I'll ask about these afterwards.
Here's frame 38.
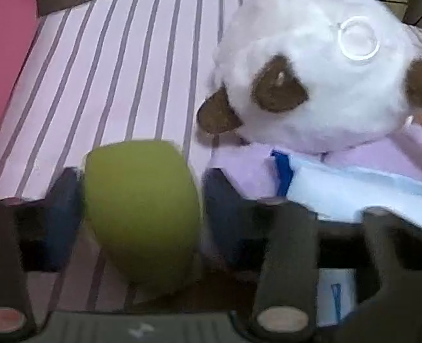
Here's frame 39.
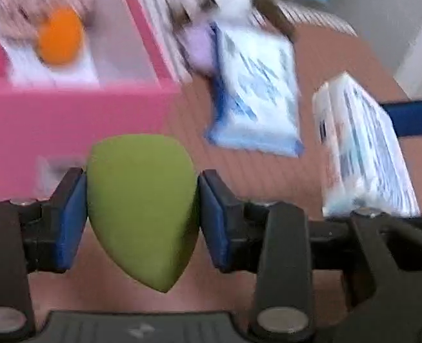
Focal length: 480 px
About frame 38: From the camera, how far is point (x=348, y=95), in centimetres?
approx. 15.2 centimeters
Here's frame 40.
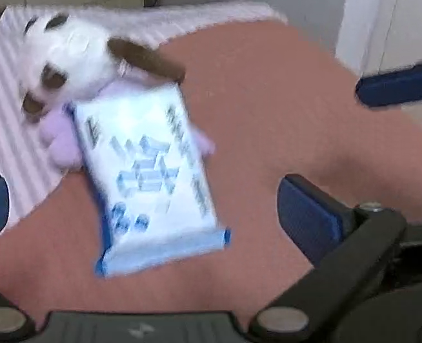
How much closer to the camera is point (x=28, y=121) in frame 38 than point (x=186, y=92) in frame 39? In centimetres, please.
22.5 centimeters
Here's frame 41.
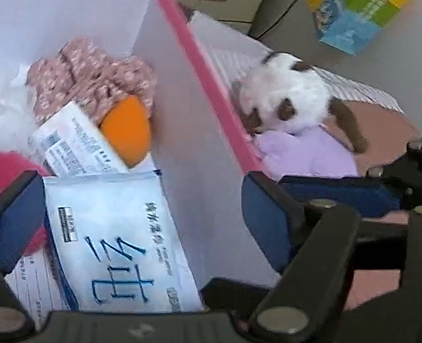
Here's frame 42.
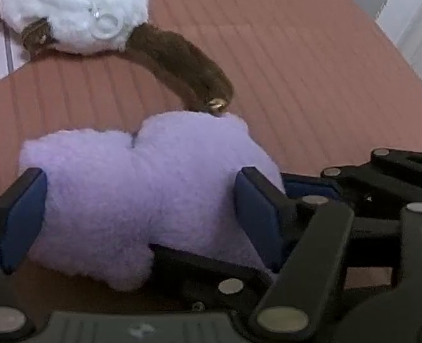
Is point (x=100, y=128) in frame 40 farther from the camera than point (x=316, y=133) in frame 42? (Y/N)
Y
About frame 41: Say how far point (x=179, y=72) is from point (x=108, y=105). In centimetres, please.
approx. 5.8 centimeters
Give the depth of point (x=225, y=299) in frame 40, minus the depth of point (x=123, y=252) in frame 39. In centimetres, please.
13.6 centimeters
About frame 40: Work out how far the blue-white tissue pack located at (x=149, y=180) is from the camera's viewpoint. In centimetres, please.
approx. 29.7 centimeters
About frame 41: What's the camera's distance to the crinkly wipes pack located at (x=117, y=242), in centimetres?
approx. 27.5 centimeters
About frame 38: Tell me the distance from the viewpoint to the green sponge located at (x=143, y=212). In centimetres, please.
approx. 14.7 centimeters
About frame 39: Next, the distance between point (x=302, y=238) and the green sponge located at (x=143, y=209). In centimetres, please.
approx. 6.1 centimeters
